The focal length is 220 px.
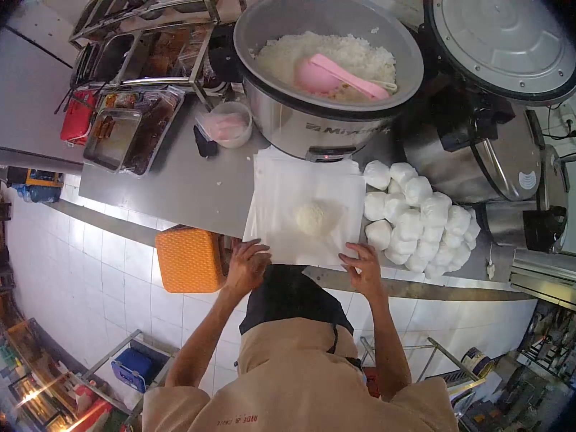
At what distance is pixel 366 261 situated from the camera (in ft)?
1.697

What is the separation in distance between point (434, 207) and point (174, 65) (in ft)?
2.701

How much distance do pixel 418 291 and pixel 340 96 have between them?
1.553 metres

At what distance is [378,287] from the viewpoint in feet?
1.581

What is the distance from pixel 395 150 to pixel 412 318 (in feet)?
4.815

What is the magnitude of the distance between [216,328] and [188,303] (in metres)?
1.240

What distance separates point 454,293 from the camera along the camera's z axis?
58.03 inches

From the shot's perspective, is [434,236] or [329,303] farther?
[329,303]

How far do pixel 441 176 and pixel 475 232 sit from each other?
0.274m

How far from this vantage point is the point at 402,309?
4.708ft

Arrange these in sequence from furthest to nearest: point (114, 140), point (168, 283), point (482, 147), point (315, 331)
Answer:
point (168, 283) → point (114, 140) → point (315, 331) → point (482, 147)

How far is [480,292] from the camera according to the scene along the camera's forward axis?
5.388ft

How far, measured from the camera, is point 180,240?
0.837m

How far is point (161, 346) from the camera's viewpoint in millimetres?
1350

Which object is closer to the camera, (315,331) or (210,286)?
(315,331)

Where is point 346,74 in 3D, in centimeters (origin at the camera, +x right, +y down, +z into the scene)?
(10.9, -26.2, 33.9)

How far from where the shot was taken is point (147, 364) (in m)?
1.180

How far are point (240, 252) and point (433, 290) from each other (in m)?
1.675

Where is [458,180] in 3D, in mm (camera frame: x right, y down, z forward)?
(487, -105, 485)

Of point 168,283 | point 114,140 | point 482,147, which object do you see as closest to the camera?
point 482,147

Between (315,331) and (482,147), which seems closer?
(482,147)

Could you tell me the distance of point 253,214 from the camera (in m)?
0.594

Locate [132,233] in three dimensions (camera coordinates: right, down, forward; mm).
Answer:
(-1097, 119, 1274)
